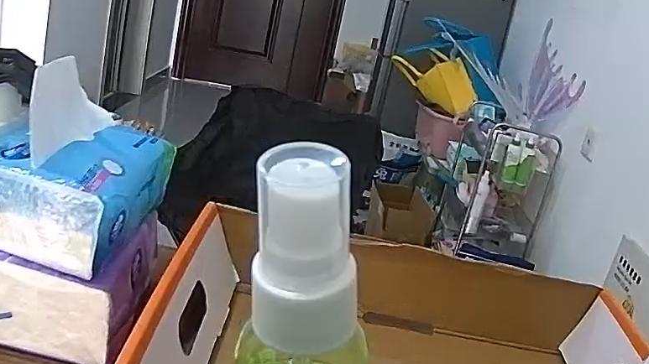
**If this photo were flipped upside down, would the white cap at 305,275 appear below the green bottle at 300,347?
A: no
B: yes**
B: yes

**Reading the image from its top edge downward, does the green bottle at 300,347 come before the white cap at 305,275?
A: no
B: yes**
A: no

